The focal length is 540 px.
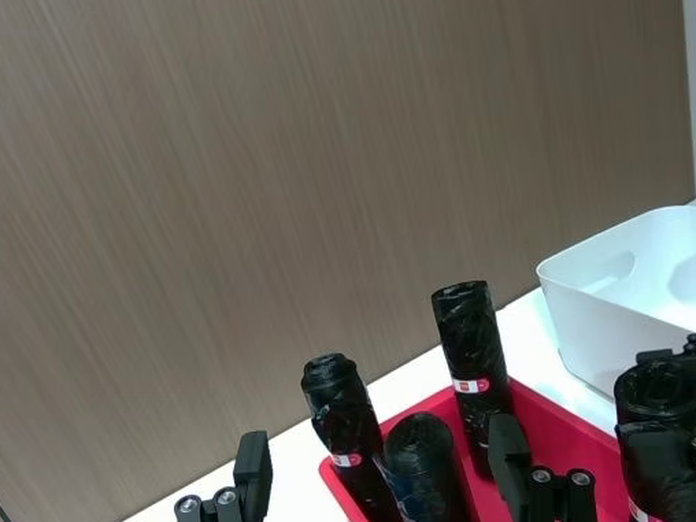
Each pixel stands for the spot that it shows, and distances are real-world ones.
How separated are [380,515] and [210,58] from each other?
0.419m

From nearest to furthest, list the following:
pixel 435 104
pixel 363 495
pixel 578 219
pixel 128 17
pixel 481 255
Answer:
pixel 363 495
pixel 128 17
pixel 435 104
pixel 481 255
pixel 578 219

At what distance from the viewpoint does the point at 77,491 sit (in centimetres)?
51.5

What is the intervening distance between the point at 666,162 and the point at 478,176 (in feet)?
1.181

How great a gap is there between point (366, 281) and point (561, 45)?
39.6cm

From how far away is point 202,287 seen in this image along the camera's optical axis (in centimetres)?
53.6

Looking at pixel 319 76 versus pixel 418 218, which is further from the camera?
pixel 418 218

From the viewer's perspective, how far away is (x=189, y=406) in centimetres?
55.0

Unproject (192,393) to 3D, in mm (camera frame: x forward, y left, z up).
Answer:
(549, 158, -135)

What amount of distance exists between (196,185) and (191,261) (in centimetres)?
7.3

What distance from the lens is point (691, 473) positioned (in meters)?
0.246

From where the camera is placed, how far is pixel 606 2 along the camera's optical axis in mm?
703

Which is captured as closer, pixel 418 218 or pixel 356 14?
pixel 356 14

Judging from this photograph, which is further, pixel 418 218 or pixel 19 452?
pixel 418 218

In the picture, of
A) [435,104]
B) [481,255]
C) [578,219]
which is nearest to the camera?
[435,104]

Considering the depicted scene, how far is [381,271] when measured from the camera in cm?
62.4

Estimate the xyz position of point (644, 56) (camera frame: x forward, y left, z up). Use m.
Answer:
(0.751, -0.419, 0.289)

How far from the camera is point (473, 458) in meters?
0.436

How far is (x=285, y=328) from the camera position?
58.2cm

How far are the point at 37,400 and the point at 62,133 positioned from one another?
23.9cm

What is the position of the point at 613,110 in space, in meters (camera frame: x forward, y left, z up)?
(0.743, -0.370, 0.210)

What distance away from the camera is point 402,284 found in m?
0.640

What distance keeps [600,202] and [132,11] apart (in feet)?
2.086
